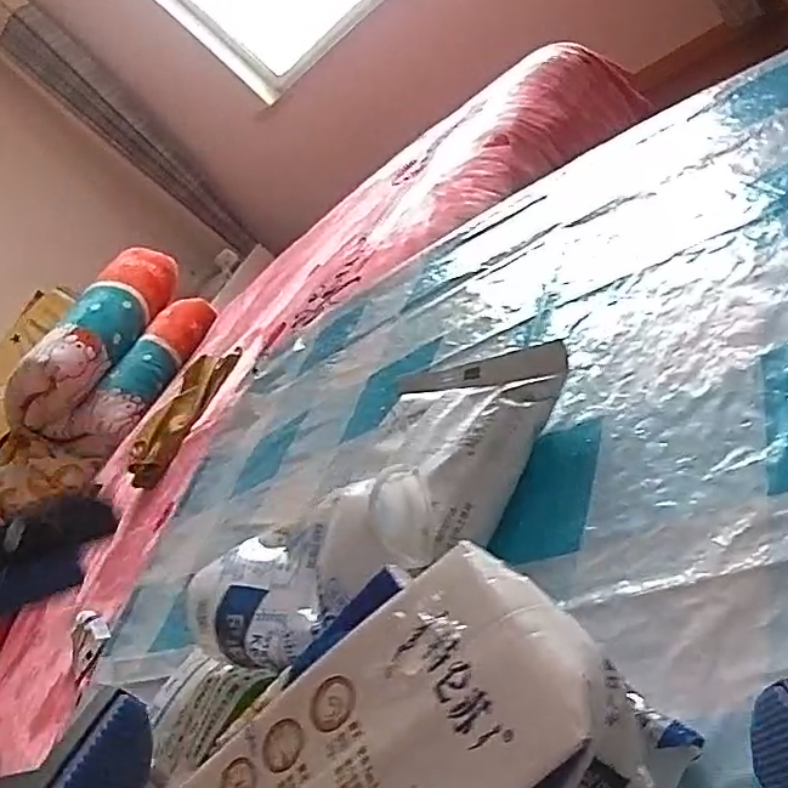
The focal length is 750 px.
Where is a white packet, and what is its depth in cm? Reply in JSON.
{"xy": [461, 429], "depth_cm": 25.3}
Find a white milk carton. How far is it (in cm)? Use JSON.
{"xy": [461, 757], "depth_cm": 11.3}
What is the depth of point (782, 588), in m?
0.155
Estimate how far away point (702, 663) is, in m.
0.157
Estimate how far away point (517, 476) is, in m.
0.241
